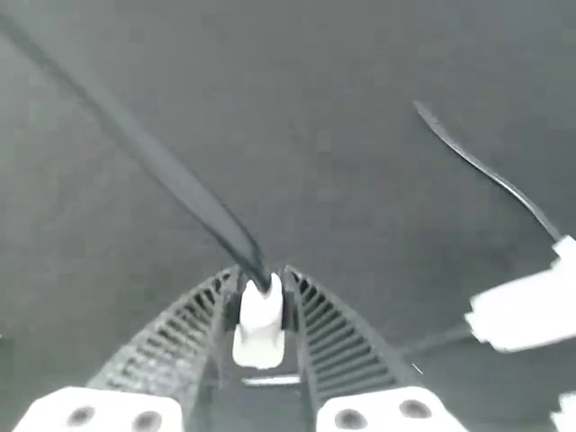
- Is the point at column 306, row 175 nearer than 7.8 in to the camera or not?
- no
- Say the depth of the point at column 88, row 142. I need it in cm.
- 31.6 cm
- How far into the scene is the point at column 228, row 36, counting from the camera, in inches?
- 13.1 in
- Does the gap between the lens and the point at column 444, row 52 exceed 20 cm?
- yes
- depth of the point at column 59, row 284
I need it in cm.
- 28.4 cm
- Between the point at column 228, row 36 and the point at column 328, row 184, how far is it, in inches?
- 6.0 in
